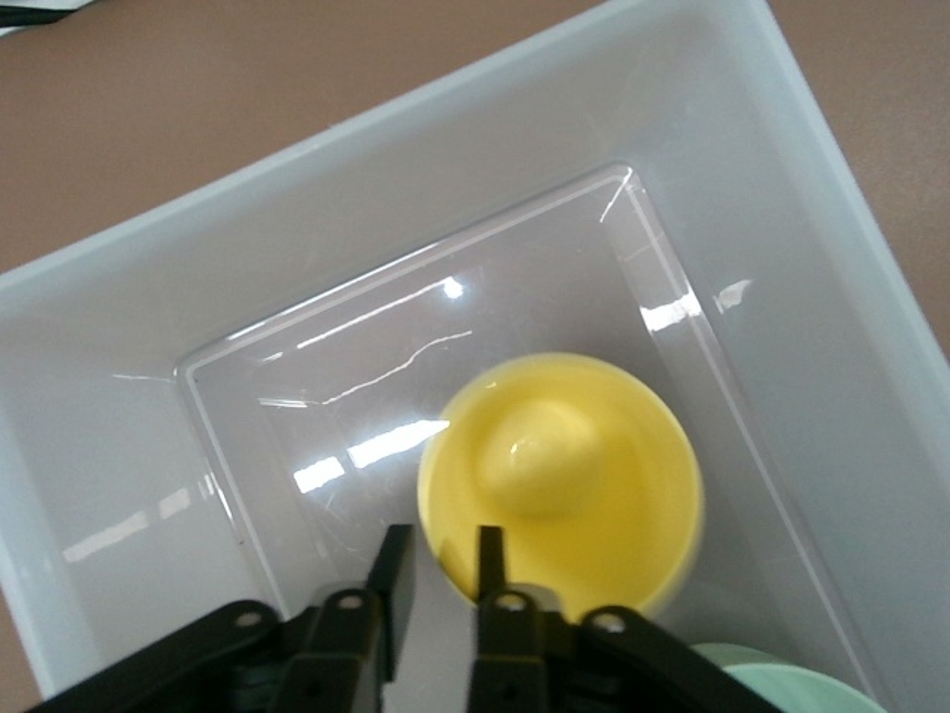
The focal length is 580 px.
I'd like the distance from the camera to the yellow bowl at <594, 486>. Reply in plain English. The depth is 194 mm.
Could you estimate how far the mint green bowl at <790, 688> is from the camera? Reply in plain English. The camera is 208 mm from the mint green bowl at <790, 688>.
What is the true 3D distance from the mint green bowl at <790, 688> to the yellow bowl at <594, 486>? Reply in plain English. Roughly 108 mm.
